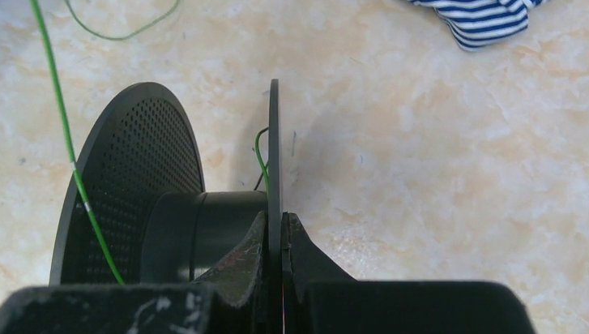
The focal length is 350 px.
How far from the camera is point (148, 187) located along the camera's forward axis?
0.529 ft

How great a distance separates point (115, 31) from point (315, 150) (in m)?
0.23

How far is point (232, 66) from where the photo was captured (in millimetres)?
344

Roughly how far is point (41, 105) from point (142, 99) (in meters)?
0.27

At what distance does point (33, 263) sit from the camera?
0.34 meters

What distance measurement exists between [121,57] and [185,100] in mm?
80

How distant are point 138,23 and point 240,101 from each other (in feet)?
0.43

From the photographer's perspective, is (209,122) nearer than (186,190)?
No

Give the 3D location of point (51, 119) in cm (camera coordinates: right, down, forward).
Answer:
(-24.5, -4.8, 34.7)

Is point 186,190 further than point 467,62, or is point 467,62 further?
point 467,62

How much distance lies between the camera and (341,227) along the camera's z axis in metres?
0.34

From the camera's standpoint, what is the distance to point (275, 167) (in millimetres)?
123

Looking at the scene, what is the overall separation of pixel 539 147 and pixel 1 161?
53.1 centimetres

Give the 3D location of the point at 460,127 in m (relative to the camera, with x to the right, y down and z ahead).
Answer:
(0.159, -0.038, 0.336)

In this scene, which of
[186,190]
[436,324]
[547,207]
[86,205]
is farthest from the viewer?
[547,207]

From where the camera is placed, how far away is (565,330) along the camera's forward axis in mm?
327

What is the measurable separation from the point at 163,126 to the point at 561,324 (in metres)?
0.39

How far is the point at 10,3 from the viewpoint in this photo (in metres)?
0.35

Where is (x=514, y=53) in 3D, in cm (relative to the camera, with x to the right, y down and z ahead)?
(21.1, -10.9, 33.7)

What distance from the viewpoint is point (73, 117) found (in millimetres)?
347

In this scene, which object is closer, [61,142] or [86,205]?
[86,205]

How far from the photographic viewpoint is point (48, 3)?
1.152 ft

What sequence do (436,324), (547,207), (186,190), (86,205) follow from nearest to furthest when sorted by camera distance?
1. (436,324)
2. (86,205)
3. (186,190)
4. (547,207)
